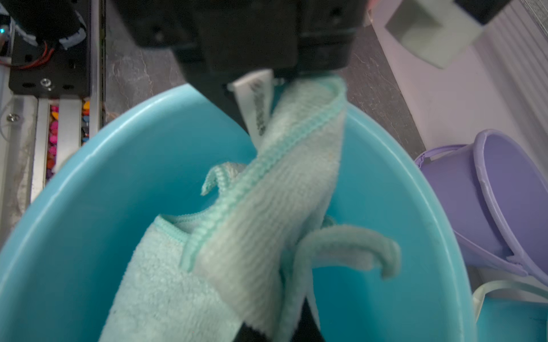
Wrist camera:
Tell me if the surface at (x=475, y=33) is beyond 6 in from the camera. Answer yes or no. no
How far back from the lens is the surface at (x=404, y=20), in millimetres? Seen from the camera, the surface at (x=404, y=20) lies at a depth of 76 mm.
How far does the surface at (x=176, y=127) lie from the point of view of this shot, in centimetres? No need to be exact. In camera coordinates, the surface at (x=176, y=127) has a depth of 12 cm.
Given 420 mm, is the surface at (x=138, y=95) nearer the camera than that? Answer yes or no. yes
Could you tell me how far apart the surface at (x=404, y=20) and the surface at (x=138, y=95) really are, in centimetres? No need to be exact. The 3D distance between the surface at (x=404, y=20) and the surface at (x=138, y=95) comes to 37 cm.
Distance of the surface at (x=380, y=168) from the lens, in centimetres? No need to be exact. The surface at (x=380, y=168) sits 13 cm from the camera.
